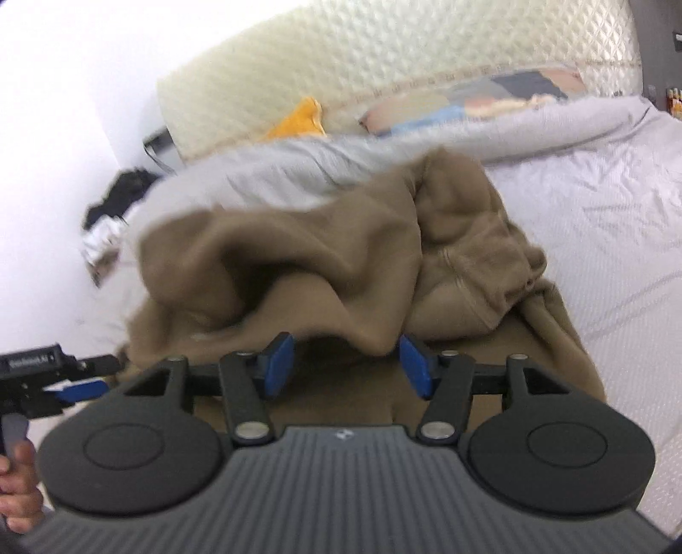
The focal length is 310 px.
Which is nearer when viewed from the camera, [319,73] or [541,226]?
[541,226]

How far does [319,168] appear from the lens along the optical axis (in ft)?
2.141

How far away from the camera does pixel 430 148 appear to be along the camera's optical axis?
53.1cm

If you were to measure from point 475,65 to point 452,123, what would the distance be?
0.445 metres

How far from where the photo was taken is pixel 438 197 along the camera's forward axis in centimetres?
36.3

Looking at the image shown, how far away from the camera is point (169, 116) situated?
3.184ft

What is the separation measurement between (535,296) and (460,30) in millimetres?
863

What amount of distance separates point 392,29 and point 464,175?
702 millimetres

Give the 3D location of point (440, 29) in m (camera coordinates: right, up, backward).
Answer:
(0.279, 0.689, -0.717)

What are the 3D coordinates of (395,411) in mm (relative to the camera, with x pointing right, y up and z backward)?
(39, -118, -228)

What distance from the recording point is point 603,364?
195 mm

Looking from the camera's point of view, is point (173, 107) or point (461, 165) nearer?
point (461, 165)

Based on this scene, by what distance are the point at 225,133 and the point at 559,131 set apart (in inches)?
39.31

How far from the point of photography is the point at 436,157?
36.5cm

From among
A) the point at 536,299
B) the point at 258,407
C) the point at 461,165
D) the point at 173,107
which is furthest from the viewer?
the point at 173,107

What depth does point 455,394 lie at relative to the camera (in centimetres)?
6.9

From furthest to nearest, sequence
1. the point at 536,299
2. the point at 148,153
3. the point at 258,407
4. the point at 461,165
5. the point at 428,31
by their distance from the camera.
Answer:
the point at 148,153
the point at 428,31
the point at 461,165
the point at 536,299
the point at 258,407

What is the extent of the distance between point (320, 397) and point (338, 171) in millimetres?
486

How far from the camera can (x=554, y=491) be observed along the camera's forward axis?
0.110 feet

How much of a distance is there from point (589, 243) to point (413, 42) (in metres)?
0.771

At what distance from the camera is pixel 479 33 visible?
2.288 feet

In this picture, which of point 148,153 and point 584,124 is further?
point 148,153

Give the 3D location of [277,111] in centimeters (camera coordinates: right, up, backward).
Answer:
(-22.2, 48.7, -92.2)
